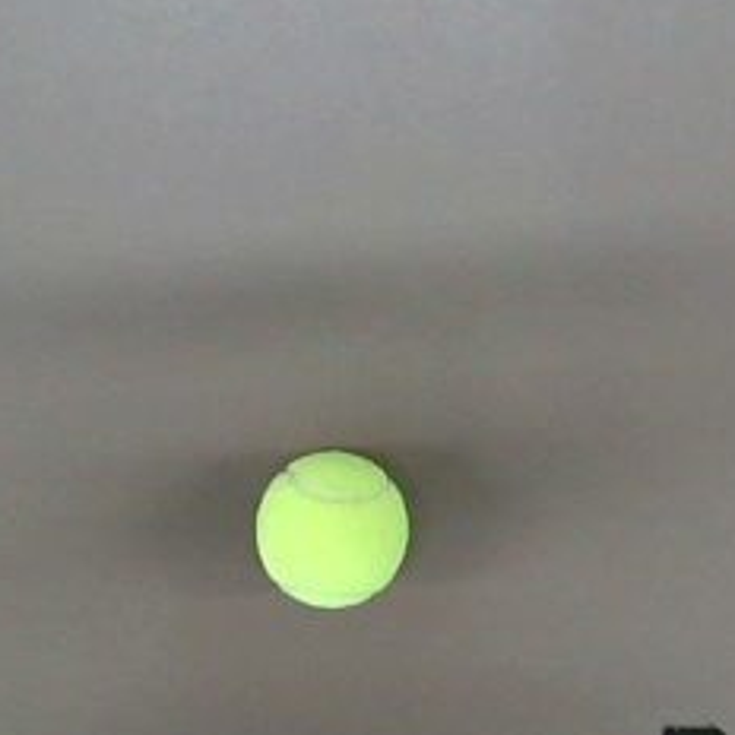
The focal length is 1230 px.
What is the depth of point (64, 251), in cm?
51.5
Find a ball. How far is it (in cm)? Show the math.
Position in the image: (334, 530)
Edges: (332, 451), (332, 609)
Size in the image = 609 - 451 = 158 px
Real size: about 6.3 cm
Distance from the camera = focal length * real size / size in the image = 1230 * 6.3 / 158 = 49.0 cm
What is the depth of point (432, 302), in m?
0.52
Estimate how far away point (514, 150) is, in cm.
50.9
